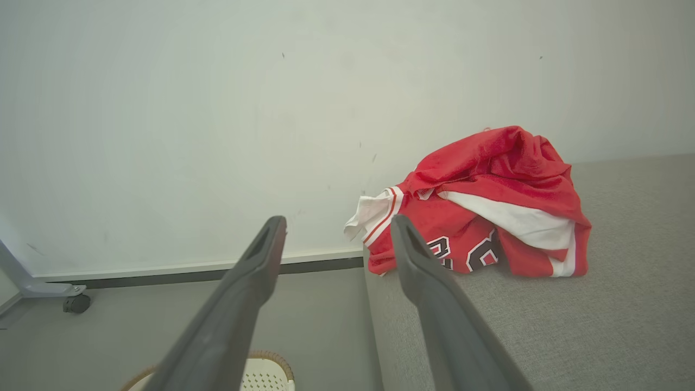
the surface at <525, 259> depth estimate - 10.1 in
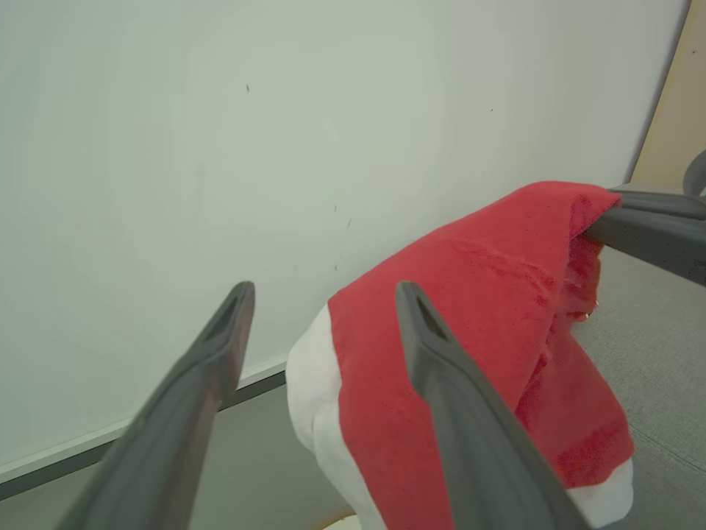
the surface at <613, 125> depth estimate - 47.8 in
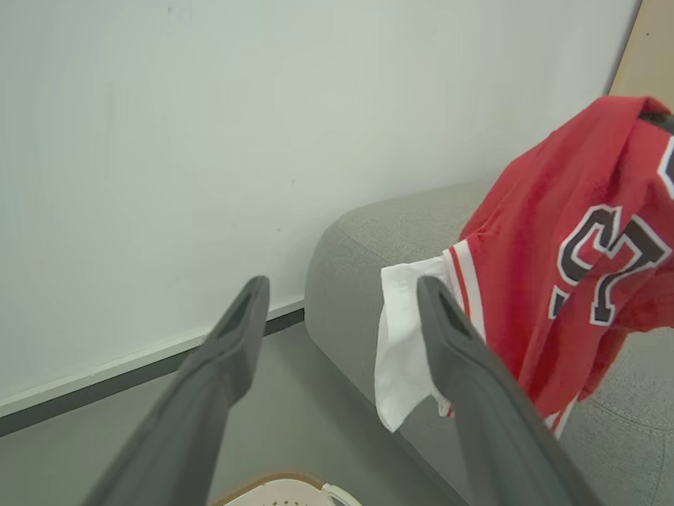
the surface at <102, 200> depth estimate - 20.3 in
